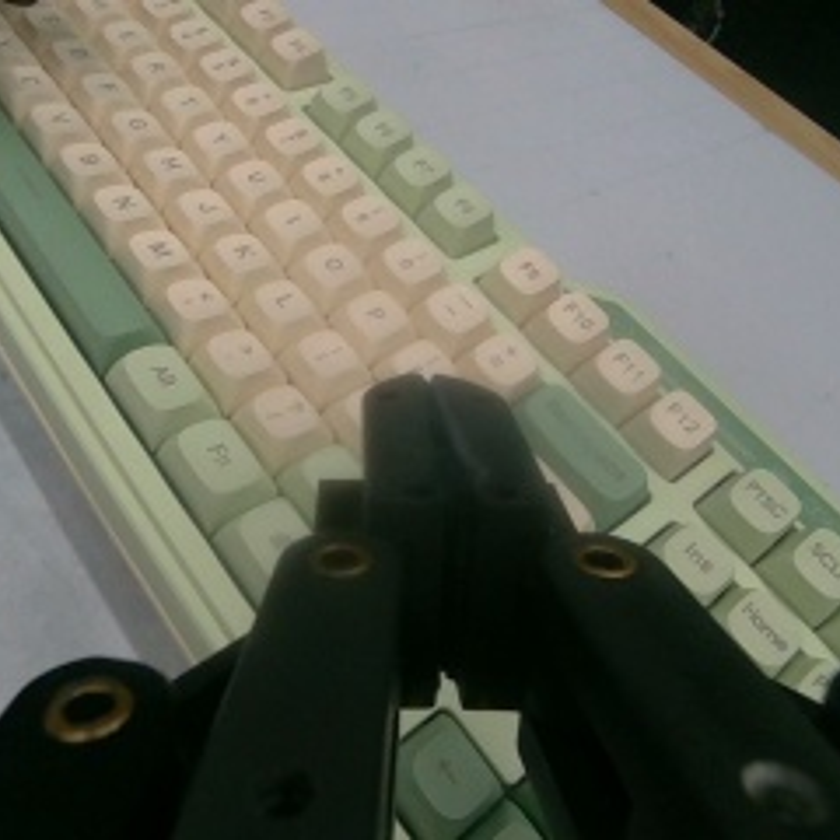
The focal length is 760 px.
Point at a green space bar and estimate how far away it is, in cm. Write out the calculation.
Pixel: (75, 274)
Endpoints: (4, 229), (57, 194)
Size in pixels = √((57 − 4)² + (229 − 194)²) = 64 px
Actual size ≈ 1.6 cm
Depth = focal length × actual size / size in pixels = 760 × 1.6 / 64 = 19.0 cm
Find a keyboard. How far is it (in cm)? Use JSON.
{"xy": [229, 253], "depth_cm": 19.5}
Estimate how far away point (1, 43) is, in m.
0.22
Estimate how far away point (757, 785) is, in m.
0.05
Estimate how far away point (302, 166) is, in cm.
22.3
